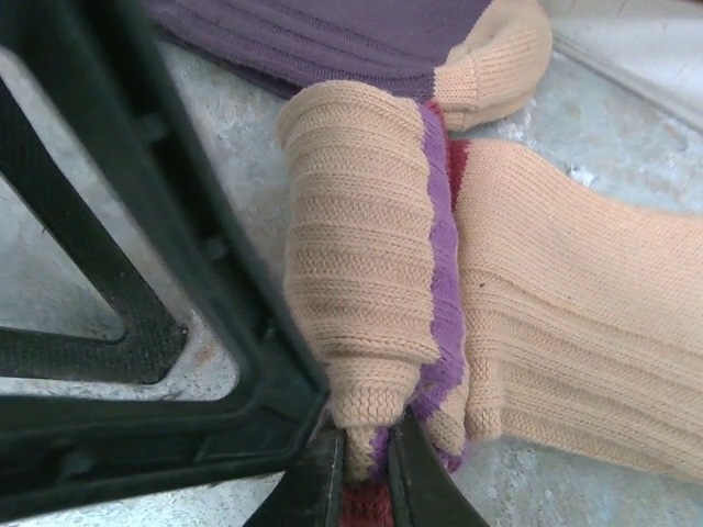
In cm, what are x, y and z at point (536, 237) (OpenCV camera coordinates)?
(5.2, -0.8, 12.3)

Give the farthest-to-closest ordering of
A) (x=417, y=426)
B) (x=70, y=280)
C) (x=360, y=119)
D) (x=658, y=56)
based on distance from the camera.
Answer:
(x=658, y=56), (x=70, y=280), (x=360, y=119), (x=417, y=426)

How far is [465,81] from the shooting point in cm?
13.2

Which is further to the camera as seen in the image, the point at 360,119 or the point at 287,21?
the point at 287,21

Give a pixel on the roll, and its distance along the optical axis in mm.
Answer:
(352,253), 91 mm

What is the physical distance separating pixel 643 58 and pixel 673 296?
0.290ft

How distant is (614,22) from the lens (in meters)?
0.146

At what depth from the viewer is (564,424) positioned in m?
0.110

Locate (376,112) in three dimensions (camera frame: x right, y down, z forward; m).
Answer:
(0.005, -0.035, 0.099)

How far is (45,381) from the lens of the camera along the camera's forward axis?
11.0 centimetres

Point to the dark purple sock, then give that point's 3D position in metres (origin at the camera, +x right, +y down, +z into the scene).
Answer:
[330, 37], at (-0.009, -0.084, 0.158)

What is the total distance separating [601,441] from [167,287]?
0.409 ft

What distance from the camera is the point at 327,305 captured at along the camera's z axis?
0.088m

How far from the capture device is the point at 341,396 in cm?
7.8

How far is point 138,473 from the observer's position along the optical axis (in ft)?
0.153

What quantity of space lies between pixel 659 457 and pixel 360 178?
10.1cm

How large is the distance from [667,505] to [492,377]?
0.054m

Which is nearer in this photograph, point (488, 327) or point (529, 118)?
point (488, 327)

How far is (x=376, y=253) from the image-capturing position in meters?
0.092
